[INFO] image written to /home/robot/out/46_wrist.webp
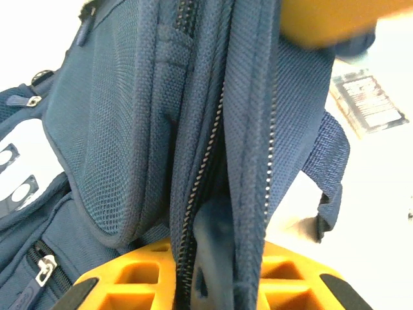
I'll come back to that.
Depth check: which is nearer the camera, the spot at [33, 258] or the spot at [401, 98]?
The spot at [33, 258].
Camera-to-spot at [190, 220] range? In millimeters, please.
Approximately 68 millimetres.
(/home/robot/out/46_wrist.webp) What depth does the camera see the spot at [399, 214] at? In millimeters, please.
Approximately 233 millimetres.
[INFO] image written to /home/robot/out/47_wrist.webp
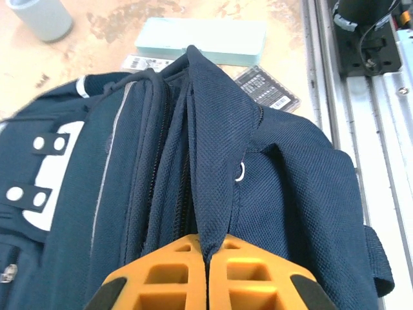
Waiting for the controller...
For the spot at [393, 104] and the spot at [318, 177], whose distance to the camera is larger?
The spot at [393, 104].
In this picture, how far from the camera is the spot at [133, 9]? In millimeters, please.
Approximately 471 millimetres.
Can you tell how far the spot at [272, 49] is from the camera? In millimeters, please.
Approximately 369 millimetres.
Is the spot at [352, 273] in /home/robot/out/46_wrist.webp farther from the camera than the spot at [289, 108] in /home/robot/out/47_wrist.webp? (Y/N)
N.
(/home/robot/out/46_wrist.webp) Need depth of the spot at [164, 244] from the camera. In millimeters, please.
Approximately 82 millimetres.
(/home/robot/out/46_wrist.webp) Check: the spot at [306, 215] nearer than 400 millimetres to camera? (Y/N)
Y.
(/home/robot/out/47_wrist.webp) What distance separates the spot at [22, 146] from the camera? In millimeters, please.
Approximately 282 millimetres.
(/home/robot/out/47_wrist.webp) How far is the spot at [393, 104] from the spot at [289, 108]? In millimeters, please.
Approximately 121 millimetres.
